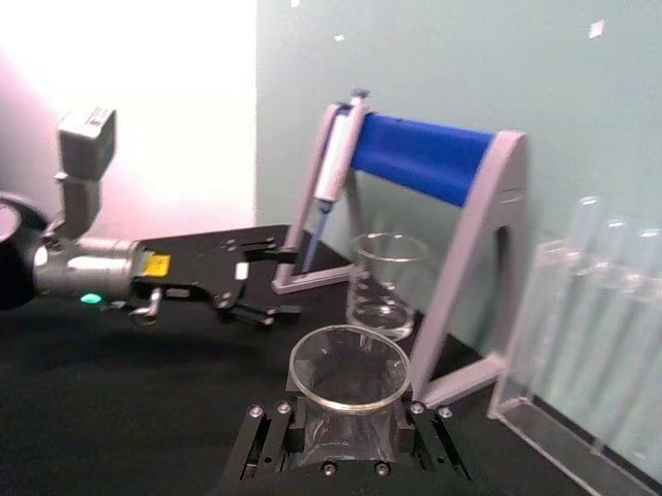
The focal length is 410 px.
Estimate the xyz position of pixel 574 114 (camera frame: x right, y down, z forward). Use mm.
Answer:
(224, -122, 368)

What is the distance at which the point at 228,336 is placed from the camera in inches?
19.58

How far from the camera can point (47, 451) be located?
1.088ft

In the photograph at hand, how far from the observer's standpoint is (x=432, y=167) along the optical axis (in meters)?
0.397

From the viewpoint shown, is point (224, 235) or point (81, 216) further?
point (224, 235)

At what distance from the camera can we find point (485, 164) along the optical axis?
1.115 feet

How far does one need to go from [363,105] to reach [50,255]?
1.162ft

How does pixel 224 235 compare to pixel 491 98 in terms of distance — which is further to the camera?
pixel 224 235

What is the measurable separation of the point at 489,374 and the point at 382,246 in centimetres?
20.3

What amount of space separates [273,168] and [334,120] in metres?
0.531

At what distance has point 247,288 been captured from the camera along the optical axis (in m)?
0.614

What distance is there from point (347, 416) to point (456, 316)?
426mm

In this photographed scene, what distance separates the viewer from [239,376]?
0.431 metres

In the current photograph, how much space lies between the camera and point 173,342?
1.563 ft

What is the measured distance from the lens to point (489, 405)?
16.40 inches

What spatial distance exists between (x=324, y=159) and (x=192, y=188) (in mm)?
661

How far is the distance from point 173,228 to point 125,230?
0.380 feet

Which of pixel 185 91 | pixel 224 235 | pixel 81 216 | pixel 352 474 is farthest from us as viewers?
pixel 185 91

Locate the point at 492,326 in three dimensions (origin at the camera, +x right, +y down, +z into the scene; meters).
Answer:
(0.195, 0.093, 0.483)

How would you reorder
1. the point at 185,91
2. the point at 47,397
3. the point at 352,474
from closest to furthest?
the point at 352,474 < the point at 47,397 < the point at 185,91

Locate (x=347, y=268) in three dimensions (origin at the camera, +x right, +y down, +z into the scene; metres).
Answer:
(0.031, 0.033, 0.685)

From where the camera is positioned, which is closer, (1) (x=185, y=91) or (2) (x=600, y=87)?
(2) (x=600, y=87)

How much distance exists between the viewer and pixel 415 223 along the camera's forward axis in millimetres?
580
